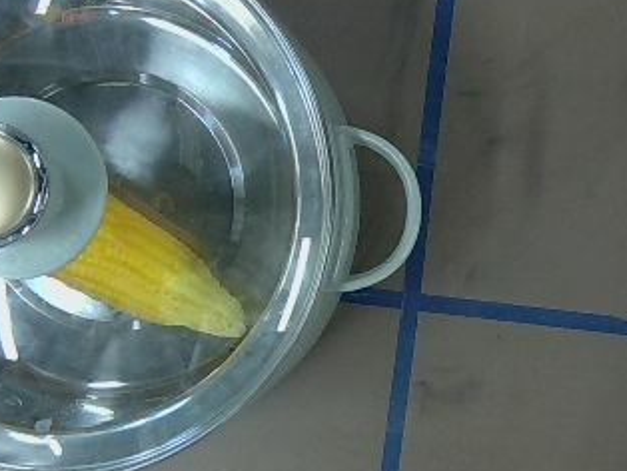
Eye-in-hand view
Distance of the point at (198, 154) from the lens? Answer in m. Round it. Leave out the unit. 0.47
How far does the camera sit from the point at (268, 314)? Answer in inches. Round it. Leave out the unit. 16
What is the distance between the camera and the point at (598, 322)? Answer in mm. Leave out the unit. 507
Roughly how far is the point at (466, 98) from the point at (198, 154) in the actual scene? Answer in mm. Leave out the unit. 153
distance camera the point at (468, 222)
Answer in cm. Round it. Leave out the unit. 51
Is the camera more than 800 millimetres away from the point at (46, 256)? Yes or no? No
